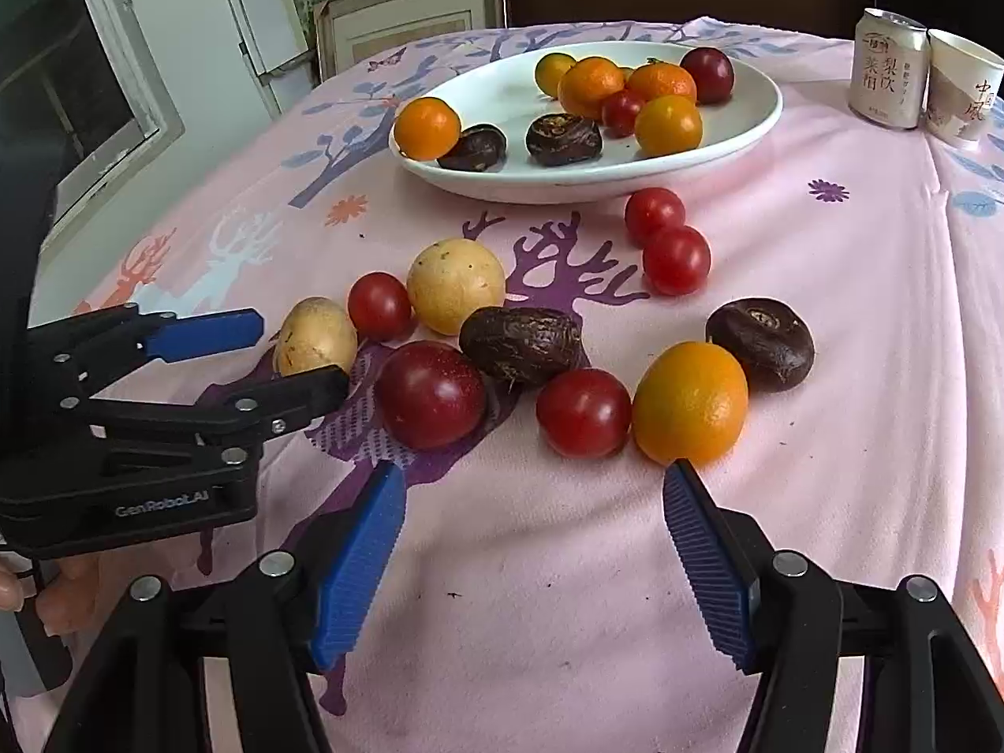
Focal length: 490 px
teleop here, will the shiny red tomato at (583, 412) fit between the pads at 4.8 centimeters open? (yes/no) Yes
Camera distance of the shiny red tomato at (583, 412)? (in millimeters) About 146 millimeters
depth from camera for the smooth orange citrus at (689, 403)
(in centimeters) About 13.6 centimeters
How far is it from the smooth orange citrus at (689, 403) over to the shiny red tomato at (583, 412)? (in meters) About 0.032 meters
